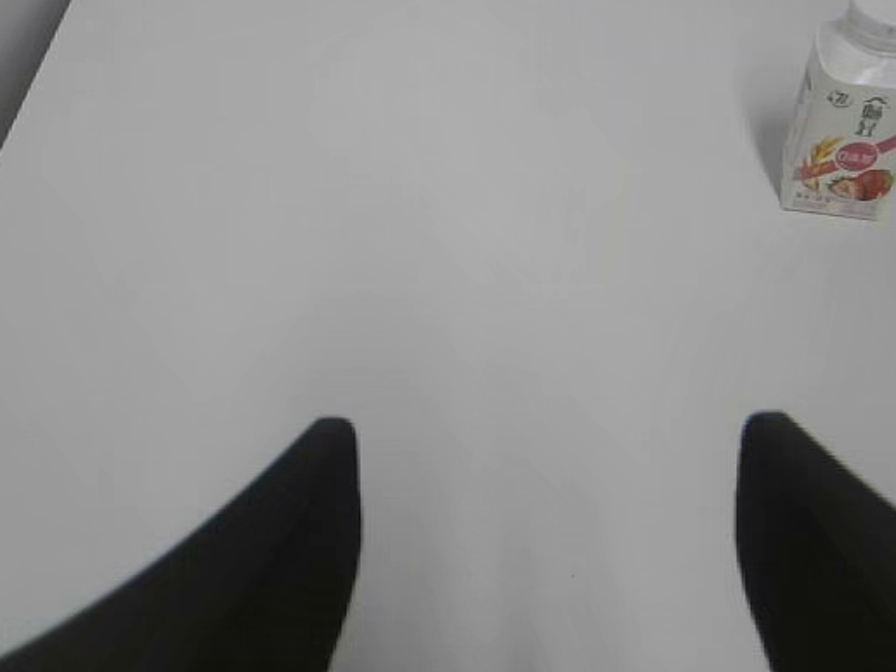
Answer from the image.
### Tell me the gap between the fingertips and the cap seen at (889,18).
Approximately 320 mm.

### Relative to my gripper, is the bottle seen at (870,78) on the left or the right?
Right.

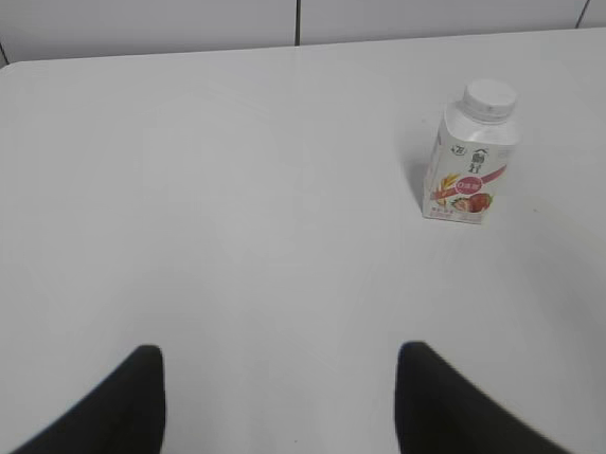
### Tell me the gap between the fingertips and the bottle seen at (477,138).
Approximately 308 mm.

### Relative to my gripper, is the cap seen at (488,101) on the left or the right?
Right.

